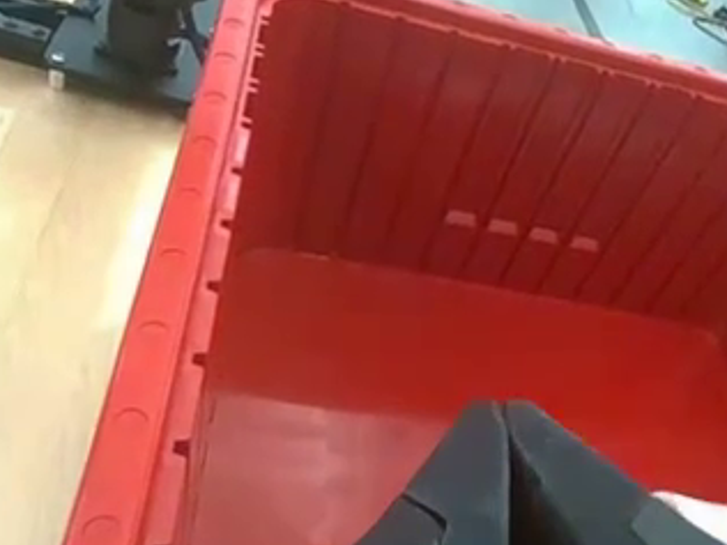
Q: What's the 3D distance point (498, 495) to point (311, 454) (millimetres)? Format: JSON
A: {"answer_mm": 386}
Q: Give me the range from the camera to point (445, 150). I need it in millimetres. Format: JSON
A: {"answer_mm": 503}
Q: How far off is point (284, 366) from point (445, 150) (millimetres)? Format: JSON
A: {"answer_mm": 177}
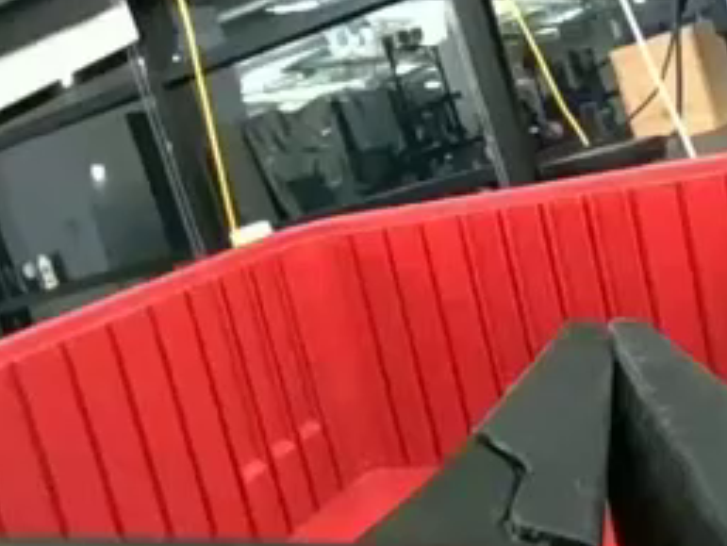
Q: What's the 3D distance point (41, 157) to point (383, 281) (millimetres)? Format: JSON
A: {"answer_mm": 5111}
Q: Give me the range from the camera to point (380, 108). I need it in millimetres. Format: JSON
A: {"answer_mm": 4663}
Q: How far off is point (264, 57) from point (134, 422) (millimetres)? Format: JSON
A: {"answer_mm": 4471}
